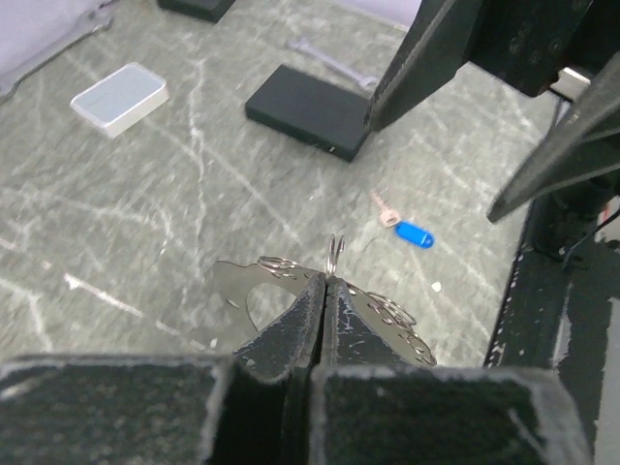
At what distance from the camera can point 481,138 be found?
0.57 metres

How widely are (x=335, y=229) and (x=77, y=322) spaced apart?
0.28 metres

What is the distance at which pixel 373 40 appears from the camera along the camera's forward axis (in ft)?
2.22

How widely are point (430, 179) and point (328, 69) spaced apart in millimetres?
242

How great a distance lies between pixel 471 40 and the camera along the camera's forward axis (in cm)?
18.0

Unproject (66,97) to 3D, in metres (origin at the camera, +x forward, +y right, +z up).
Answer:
(0.588, -0.325, 0.181)

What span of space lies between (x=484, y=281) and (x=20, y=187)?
1.796 feet

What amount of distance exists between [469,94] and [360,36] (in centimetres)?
20.4

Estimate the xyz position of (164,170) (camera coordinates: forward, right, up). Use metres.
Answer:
(0.530, -0.177, 0.075)

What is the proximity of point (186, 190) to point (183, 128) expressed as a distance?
0.334 ft

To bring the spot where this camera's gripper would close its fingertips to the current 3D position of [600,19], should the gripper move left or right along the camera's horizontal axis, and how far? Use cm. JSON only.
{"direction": "right", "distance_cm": 11.1}

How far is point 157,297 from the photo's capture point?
17.57 inches

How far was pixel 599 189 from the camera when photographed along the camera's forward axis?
1.460 feet

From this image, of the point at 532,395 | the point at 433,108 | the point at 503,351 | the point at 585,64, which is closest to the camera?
the point at 532,395

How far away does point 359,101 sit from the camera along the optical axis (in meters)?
0.57

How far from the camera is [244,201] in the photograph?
51.1 cm

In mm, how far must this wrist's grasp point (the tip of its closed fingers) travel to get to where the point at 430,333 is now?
318

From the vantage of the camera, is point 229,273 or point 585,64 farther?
point 229,273

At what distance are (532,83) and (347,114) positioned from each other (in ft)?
1.26

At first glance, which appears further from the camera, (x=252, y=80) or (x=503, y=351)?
(x=252, y=80)

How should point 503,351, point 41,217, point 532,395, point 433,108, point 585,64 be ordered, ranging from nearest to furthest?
point 532,395, point 585,64, point 503,351, point 41,217, point 433,108

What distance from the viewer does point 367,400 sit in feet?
0.10

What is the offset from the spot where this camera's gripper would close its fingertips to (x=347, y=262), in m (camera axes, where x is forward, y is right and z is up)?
(0.322, 0.036, -0.015)

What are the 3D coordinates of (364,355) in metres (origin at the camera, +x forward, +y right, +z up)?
(0.080, 0.011, -0.024)

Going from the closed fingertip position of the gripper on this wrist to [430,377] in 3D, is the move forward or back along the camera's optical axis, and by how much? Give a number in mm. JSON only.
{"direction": "back", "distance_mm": 117}

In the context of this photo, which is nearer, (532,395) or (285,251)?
(532,395)

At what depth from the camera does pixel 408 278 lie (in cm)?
46.2
